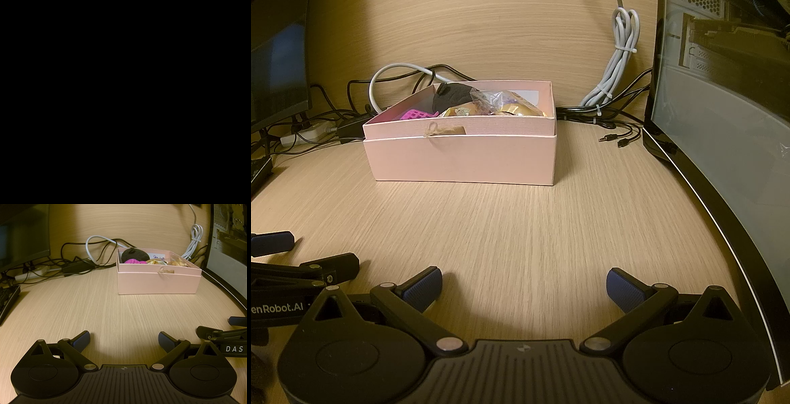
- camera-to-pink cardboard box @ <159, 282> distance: 23 centimeters
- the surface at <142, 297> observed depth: 24 centimeters
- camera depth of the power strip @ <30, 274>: 34 centimeters
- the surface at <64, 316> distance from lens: 20 centimeters
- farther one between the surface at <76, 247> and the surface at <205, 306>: the surface at <76, 247>
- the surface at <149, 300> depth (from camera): 23 centimeters
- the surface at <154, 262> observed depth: 25 centimeters
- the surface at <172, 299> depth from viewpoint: 24 centimeters
